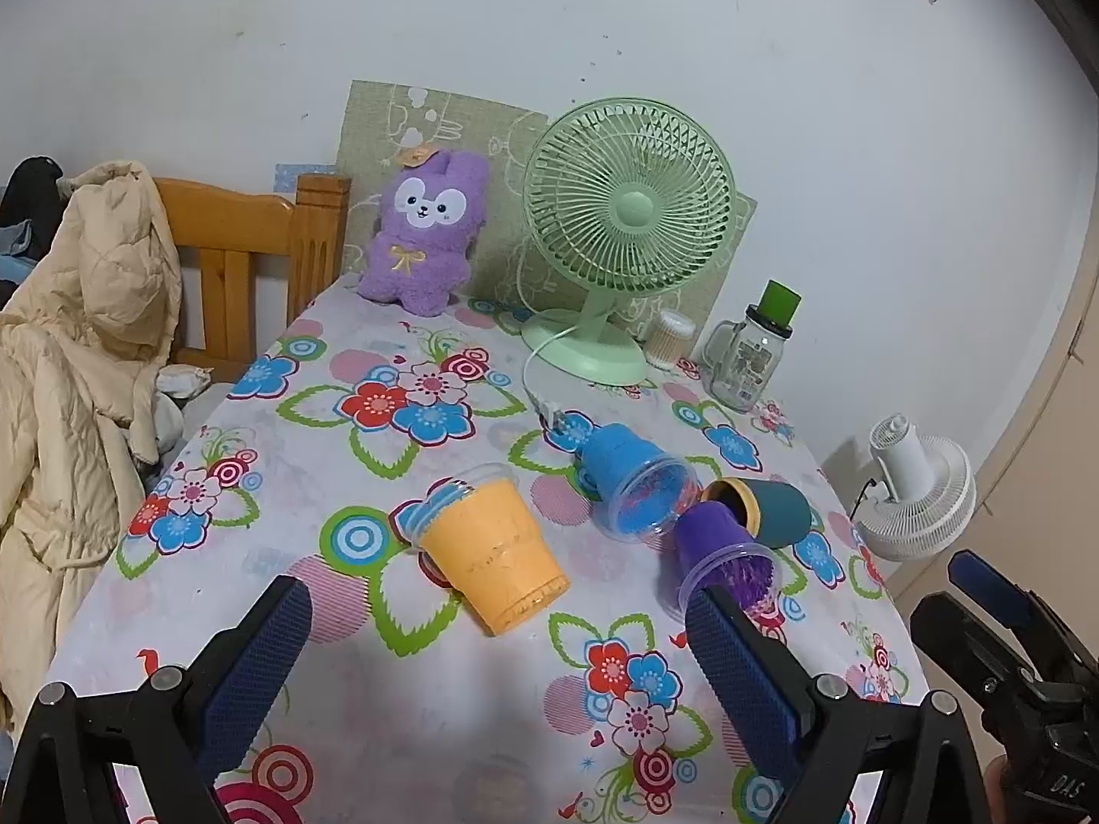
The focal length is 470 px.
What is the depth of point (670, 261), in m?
0.428
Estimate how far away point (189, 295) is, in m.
0.644
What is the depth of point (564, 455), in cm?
42.3
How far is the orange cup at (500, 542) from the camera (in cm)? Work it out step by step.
Actual size ≈ 6.0 cm
Edge pixels: (445, 576), (536, 521)
Size in pixels = √((536 - 445)² + (576 - 521)²) = 106 px
Distance = focal length · actual size / size in pixels = 470 · 6.0 / 106 = 26.6 cm
